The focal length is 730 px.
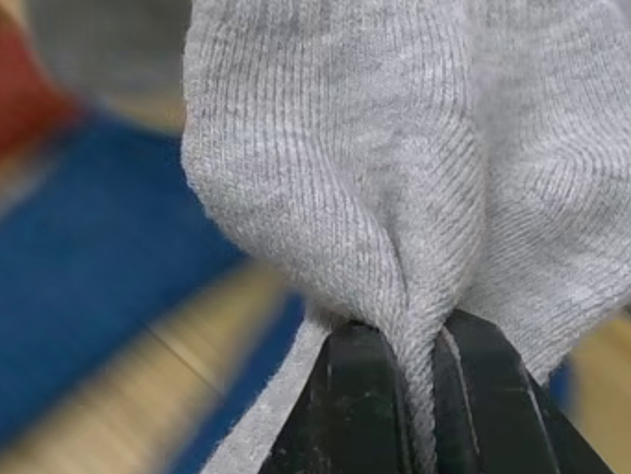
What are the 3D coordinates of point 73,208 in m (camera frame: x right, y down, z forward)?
(-0.088, -0.011, 0.266)

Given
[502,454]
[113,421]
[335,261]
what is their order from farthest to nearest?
1. [113,421]
2. [335,261]
3. [502,454]

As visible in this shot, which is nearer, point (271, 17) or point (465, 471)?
point (465, 471)

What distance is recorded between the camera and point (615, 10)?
115 millimetres

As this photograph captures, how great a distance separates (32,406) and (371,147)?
0.165 metres

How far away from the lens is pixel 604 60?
0.113 meters

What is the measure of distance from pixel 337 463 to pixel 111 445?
0.175m

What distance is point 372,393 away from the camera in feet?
0.239

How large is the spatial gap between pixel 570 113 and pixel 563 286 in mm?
27

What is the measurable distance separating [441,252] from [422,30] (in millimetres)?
37

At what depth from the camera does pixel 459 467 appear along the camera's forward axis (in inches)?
2.67

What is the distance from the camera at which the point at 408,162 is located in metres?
0.099

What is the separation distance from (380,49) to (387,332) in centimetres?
4.4

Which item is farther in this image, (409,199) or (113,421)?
(113,421)

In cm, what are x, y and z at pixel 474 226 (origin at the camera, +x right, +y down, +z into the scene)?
(2.1, -0.1, 9.4)

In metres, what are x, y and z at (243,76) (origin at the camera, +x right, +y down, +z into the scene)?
(-0.010, -0.023, 0.103)

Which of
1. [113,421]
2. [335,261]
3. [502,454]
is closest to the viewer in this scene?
[502,454]

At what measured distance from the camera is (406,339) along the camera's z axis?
8.5 centimetres

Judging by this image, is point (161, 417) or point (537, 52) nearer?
point (537, 52)

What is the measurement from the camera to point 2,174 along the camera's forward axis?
276 mm

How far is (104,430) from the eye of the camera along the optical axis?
22.4 centimetres

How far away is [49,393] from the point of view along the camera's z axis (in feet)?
0.735

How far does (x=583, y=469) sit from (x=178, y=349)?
0.187 meters
